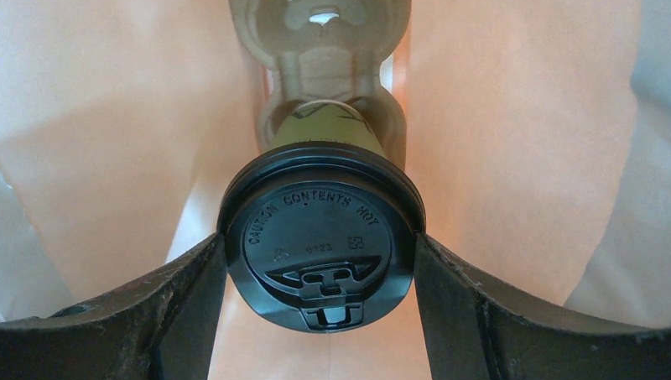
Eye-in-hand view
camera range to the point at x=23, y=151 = 20 cm.
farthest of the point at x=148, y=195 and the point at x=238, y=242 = The point at x=148, y=195.
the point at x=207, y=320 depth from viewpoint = 12 cm.
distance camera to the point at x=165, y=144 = 24 cm.
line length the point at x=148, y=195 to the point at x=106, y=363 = 21 cm.
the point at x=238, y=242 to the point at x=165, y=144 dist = 14 cm.
